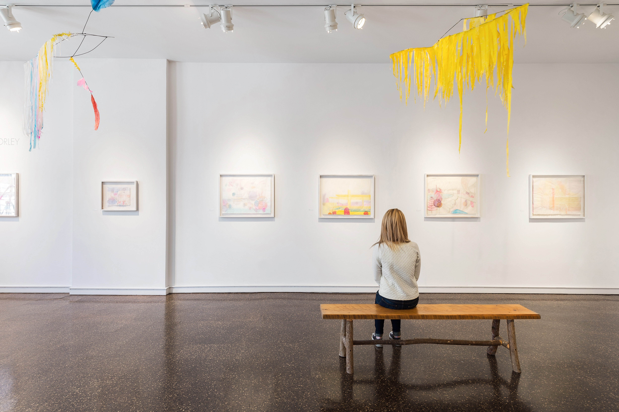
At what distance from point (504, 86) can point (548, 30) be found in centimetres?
314

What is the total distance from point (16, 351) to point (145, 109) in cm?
389

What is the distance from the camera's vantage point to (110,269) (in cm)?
542

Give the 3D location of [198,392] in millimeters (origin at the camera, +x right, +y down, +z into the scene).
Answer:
(-900, 1509, 2520)

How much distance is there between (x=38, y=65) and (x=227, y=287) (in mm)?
4022

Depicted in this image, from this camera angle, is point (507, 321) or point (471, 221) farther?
point (471, 221)

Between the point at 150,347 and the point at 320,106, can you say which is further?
the point at 320,106

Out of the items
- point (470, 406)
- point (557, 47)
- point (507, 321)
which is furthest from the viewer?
point (557, 47)

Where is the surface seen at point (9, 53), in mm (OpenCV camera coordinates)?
(-5036, -2564, 5223)

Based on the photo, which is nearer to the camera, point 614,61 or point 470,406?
point 470,406

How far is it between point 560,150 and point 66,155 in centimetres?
878

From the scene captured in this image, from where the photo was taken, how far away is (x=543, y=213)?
5.48m

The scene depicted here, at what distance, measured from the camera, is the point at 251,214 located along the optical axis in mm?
5539

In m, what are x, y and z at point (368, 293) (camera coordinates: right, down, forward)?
(1.05, 1.56, 5.54)

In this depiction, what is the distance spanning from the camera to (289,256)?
219 inches

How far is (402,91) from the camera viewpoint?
5504 mm

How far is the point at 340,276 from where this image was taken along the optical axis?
557 centimetres

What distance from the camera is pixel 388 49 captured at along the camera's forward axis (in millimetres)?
5082

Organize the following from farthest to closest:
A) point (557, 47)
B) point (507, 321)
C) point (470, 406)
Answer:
1. point (557, 47)
2. point (507, 321)
3. point (470, 406)

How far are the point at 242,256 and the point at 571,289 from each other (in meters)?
5.82

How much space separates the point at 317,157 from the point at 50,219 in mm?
4876

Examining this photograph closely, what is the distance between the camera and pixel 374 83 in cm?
558

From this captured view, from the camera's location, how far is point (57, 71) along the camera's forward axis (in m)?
5.47
